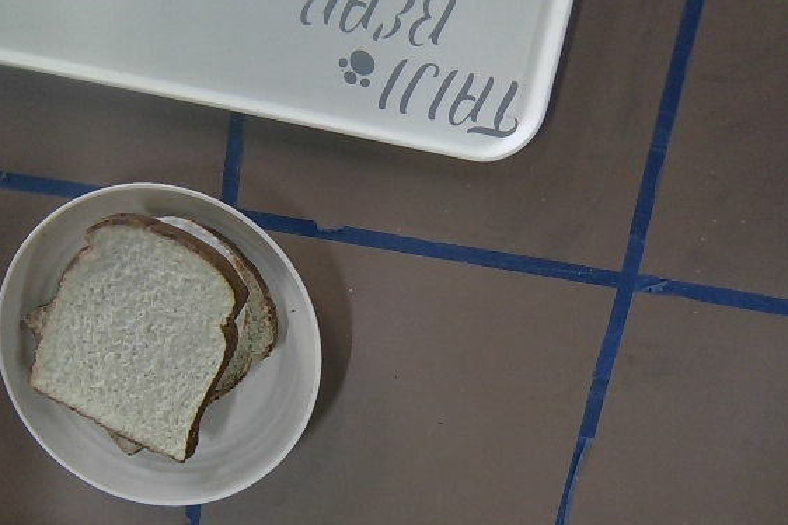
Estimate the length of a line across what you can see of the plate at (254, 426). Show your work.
Actual size ≈ 20.0 cm
Edge pixels: (158, 184), (158, 504)
Size in the image = 504 − 184 = 320 px
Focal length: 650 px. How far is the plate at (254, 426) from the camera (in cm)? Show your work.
Distance from the camera = focal length × actual size / size in the image = 650 × 20.0 / 320 = 40.6 cm
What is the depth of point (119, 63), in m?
0.38
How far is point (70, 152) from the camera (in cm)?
39.6
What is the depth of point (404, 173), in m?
0.39
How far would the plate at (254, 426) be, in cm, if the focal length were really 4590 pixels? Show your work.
Distance from the camera = focal length × actual size / size in the image = 4590 × 20.0 / 320 = 286.9 cm
